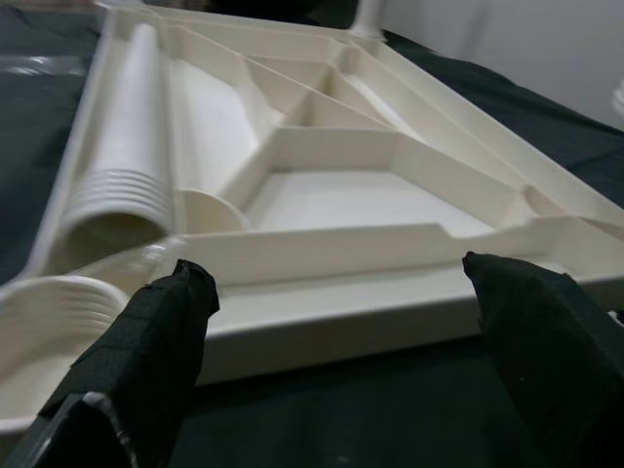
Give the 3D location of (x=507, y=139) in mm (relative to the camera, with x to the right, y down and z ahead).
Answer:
(153, -78, 329)

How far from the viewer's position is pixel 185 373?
0.081m

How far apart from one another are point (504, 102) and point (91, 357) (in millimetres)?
619

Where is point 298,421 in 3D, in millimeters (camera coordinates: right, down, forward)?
(-8, 69, 148)

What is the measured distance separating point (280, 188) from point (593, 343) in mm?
213

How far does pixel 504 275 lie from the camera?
0.087 meters

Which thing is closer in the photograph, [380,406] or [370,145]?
[380,406]

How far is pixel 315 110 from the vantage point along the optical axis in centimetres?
32.4

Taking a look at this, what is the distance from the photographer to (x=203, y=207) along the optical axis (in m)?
0.188

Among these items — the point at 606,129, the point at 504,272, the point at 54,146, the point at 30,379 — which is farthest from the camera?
the point at 606,129

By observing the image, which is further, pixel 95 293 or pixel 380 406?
pixel 380 406

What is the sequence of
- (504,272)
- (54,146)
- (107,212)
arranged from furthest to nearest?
(54,146) > (107,212) > (504,272)

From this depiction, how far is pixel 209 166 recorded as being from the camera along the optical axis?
0.254 m

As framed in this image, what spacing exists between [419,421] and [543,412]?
3.66 inches

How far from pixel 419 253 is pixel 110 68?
268 mm

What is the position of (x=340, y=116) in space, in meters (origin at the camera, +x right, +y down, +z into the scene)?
(0.016, -0.095, 0.322)

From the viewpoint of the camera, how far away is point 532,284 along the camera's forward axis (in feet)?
0.254

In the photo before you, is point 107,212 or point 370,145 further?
point 370,145

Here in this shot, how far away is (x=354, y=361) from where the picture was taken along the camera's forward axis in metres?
0.171

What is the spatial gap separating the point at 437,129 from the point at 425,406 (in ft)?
0.881

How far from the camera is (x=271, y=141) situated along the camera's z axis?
25.9 cm

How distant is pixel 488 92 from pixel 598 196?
374mm

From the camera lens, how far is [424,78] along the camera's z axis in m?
0.404
